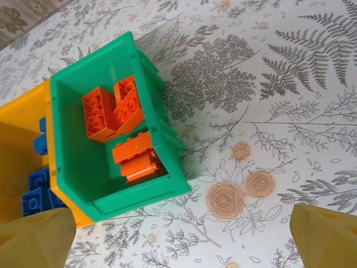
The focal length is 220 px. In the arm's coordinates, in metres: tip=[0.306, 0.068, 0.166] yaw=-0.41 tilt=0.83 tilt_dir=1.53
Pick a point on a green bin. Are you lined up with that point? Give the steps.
Green bin: pixel (64, 145)
Where the gripper would land if it went straight down: (236, 209)
Error right in the image ≈ -0.163 m
Error up in the image ≈ 0.067 m
Image right, in the arm's axes = (cos(yaw), sin(yaw)) = (cos(-0.41), sin(-0.41)) = (0.917, -0.399)
Image up, in the arm's axes = (-sin(yaw), cos(yaw)) = (0.399, 0.917)
Move = error right × image right + error up × image up = -0.163 × (0.917, -0.399) + 0.067 × (0.399, 0.917) = (-0.123, 0.126) m
Target = tip + move = (0.306, 0.068) + (-0.123, 0.126) = (0.183, 0.194) m
Distance to move = √((-0.123)² + 0.126²) = 0.176 m
Lined up (within 0.02 m)? 0.176 ≥ 0.02, so no
